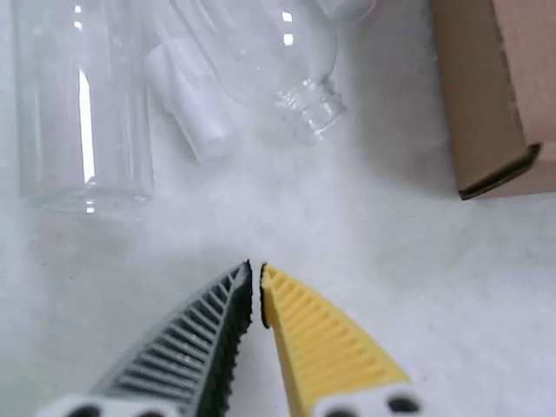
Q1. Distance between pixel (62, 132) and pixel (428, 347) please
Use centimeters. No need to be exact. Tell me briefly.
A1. Measured point to point, pixel (62, 132) and pixel (428, 347) are 18cm apart.

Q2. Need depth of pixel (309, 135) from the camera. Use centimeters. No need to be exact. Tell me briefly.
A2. Seen from the camera, pixel (309, 135) lies at a depth of 16cm.

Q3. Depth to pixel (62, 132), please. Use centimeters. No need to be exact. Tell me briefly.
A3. The camera sees pixel (62, 132) at a depth of 18cm.

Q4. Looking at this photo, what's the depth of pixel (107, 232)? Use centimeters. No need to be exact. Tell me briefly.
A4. From the lens, pixel (107, 232) is about 17cm away.

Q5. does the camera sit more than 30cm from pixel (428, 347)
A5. Nope.

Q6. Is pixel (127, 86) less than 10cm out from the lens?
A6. Nope.

